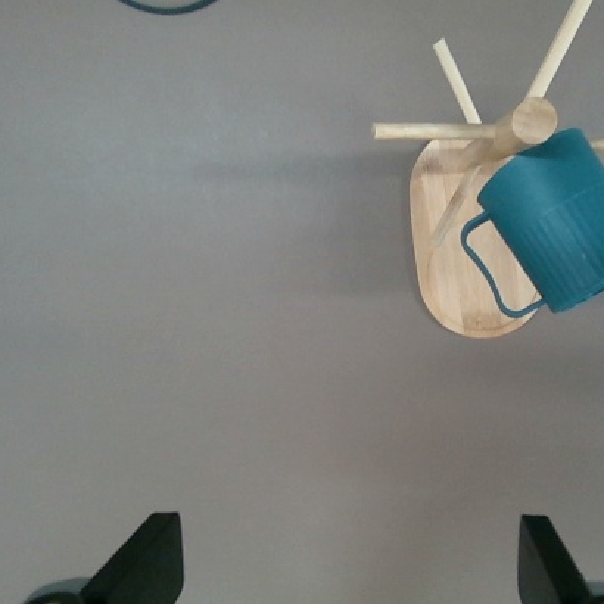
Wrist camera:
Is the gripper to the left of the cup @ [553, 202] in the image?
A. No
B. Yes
B
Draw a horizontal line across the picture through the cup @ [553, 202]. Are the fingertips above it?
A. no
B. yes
A
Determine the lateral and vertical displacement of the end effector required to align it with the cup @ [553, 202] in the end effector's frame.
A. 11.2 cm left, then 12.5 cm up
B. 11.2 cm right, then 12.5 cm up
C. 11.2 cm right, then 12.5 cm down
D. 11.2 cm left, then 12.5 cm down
B
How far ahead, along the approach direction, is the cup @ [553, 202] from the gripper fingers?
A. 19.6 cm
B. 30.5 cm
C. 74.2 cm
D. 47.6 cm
A
